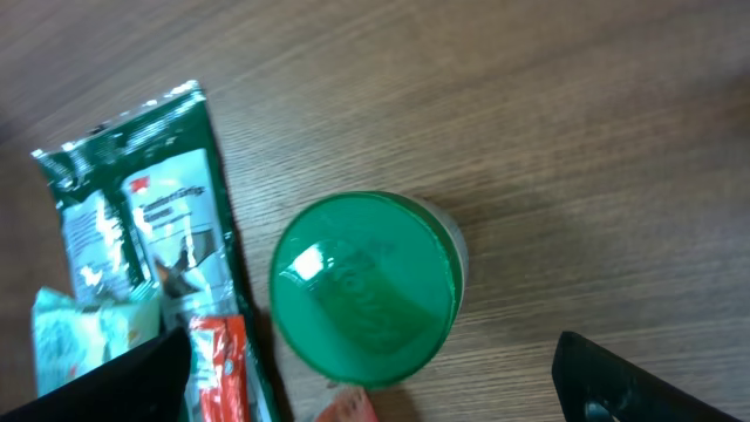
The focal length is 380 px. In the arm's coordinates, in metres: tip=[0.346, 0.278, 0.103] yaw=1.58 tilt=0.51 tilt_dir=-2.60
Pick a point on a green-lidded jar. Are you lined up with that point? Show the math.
Green-lidded jar: pixel (370, 263)
Going straight down, the gripper lands at: (394, 321)
Gap right in the picture ≈ -0.007 m
Gap up in the picture ≈ 0.018 m
Picture right, in the arm's axes = (cos(yaw), sin(yaw)) = (cos(1.58), sin(1.58)) = (-0.009, 1.000)
Picture up, in the arm's axes = (-sin(yaw), cos(yaw)) = (-1.000, -0.009)
Move = gap right × picture right + gap up × picture up = -0.007 × (-0.009, 1.000) + 0.018 × (-1.000, -0.009) = (-0.018, -0.007) m
Goal = tip + move = (0.346, 0.278) + (-0.018, -0.007) = (0.328, 0.271) m
Length of the move = √((-0.018)² + (-0.007)²) = 0.019 m
Lined up (within 0.02 m)? 0.019 < 0.02, so yes
